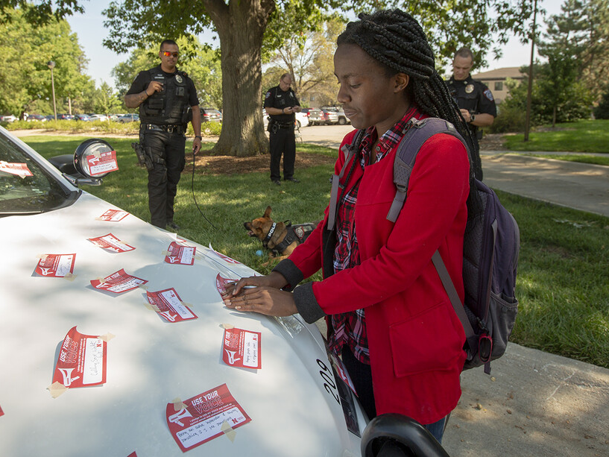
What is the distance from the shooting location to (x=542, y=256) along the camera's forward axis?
17.0 feet

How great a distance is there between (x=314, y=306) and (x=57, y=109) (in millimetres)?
72930

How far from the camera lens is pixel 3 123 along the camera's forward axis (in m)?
38.6

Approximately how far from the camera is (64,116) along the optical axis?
173 ft

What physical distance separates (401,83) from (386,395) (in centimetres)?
95

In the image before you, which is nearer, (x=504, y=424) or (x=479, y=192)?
(x=479, y=192)

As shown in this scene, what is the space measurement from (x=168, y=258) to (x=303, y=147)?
14058 mm

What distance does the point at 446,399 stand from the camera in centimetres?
146

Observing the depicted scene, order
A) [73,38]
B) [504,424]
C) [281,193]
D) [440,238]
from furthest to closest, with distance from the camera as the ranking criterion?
[73,38]
[281,193]
[504,424]
[440,238]

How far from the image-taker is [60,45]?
44295 millimetres

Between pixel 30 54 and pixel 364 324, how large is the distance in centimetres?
4009

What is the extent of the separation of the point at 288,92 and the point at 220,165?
293 centimetres

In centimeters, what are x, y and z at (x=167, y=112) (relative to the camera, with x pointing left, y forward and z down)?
(171, 570, -145)

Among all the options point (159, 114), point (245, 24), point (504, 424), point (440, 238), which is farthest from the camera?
point (245, 24)

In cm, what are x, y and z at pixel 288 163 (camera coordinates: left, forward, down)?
(34, 931, -129)

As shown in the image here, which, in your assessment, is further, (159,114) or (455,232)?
(159,114)

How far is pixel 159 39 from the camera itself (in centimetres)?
1583

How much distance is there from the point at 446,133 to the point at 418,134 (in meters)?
0.08

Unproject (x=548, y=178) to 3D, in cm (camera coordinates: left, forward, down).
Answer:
(-496, 997, -102)

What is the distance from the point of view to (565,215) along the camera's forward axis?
22.9ft

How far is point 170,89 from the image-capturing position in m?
5.70

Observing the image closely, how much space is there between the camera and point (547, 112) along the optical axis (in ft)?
81.2

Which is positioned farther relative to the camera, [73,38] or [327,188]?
[73,38]
